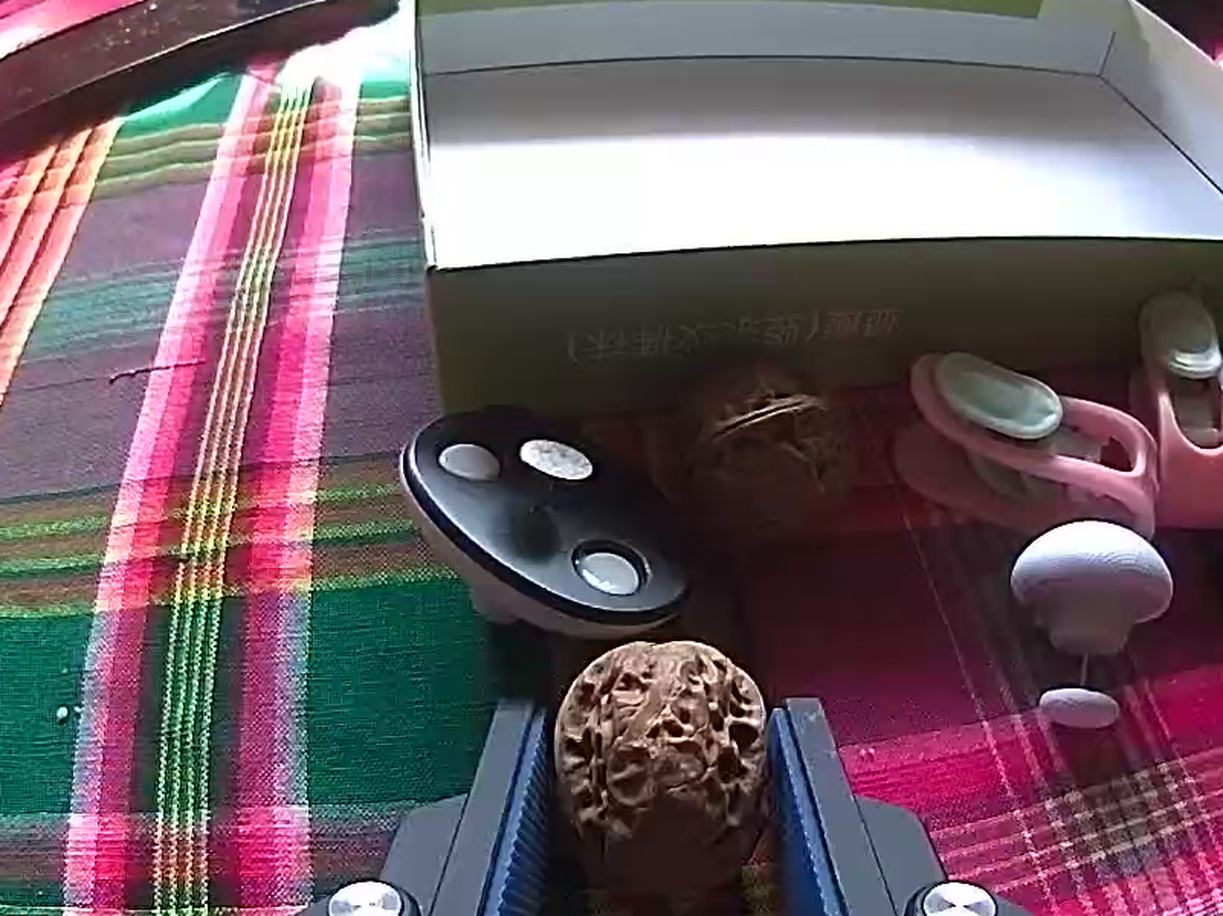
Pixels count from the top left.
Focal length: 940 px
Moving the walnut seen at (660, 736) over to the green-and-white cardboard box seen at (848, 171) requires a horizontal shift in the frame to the right.
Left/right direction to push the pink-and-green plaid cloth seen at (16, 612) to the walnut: right.
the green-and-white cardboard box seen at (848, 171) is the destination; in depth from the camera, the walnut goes farther
